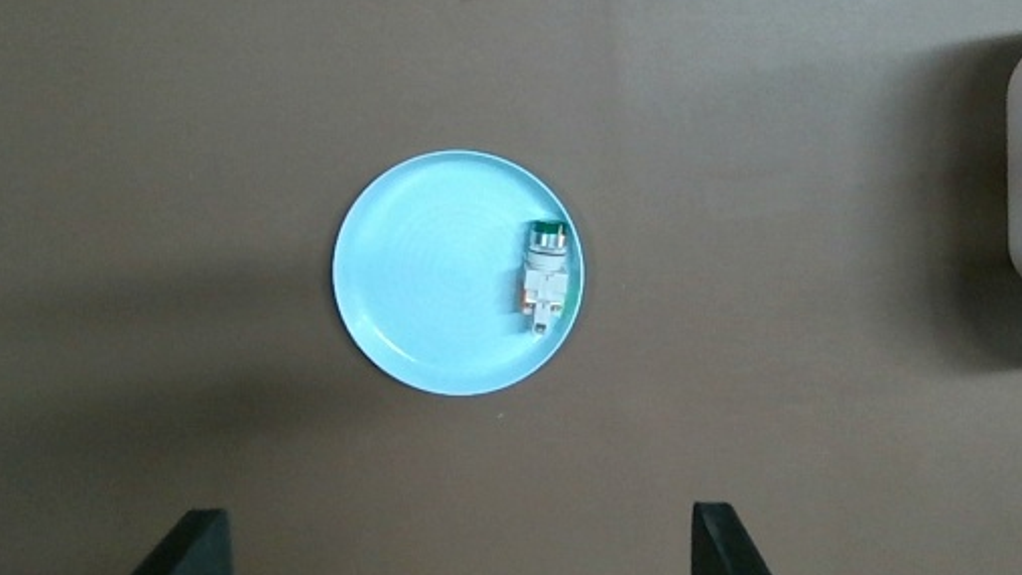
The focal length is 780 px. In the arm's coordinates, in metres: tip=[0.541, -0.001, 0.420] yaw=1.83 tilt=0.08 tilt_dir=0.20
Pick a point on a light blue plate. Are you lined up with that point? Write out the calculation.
Light blue plate: pixel (430, 251)
Spot straight below the gripper: (504, 215)
Gap right in the picture ≈ -0.056 m
Gap up in the picture ≈ -0.027 m
Picture right, in the arm's axes = (cos(yaw), sin(yaw)) = (cos(1.83), sin(1.83)) = (-0.256, 0.967)
Picture up, in the arm's axes = (-sin(yaw), cos(yaw)) = (-0.967, -0.256)
Move = gap right × picture right + gap up × picture up = -0.056 × (-0.256, 0.967) + (-0.027) × (-0.967, -0.256) = (0.040, -0.047) m
New position = tip + move = (0.541, -0.001) + (0.040, -0.047) = (0.581, -0.048) m
Length of the move = √(0.040² + (-0.047)²) = 0.062 m
Lined up (within 0.02 m)? 0.062 ≥ 0.02, so no
